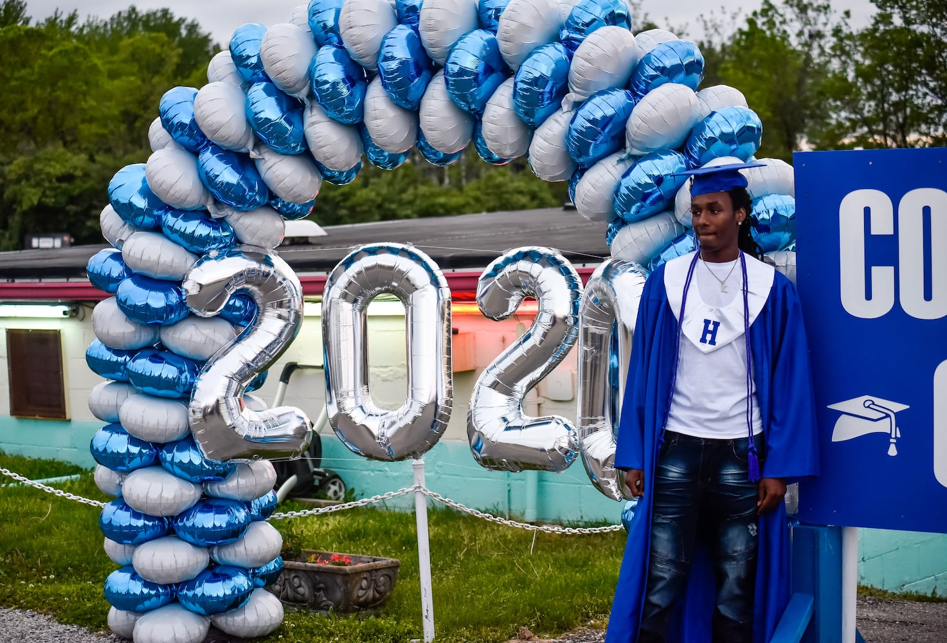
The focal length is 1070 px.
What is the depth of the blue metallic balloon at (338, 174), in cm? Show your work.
Edges: (315, 164), (361, 163)
True span ≈ 22.4 cm
Span in the image = sqrt((361 - 315)^2 + (164 - 163)^2) = 46 px
Depth = focal length * true span / span in the image = 1070 * 22.4 / 46 = 521.0 cm
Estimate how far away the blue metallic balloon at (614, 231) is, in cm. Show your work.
Edges: (624, 219), (606, 244)
True span ≈ 12.5 cm
Span in the image = sqrt((624 - 606)^2 + (244 - 219)^2) = 31 px
Depth = focal length * true span / span in the image = 1070 * 12.5 / 31 = 431.5 cm
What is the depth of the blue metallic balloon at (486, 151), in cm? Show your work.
Edges: (476, 120), (510, 162)
True span ≈ 23.8 cm
Span in the image = sqrt((510 - 476)^2 + (162 - 120)^2) = 54 px
Depth = focal length * true span / span in the image = 1070 * 23.8 / 54 = 471.6 cm
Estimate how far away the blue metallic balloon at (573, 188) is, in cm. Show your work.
Edges: (583, 167), (571, 205)
True span ≈ 16.6 cm
Span in the image = sqrt((583 - 571)^2 + (205 - 167)^2) = 40 px
Depth = focal length * true span / span in the image = 1070 * 16.6 / 40 = 444.1 cm
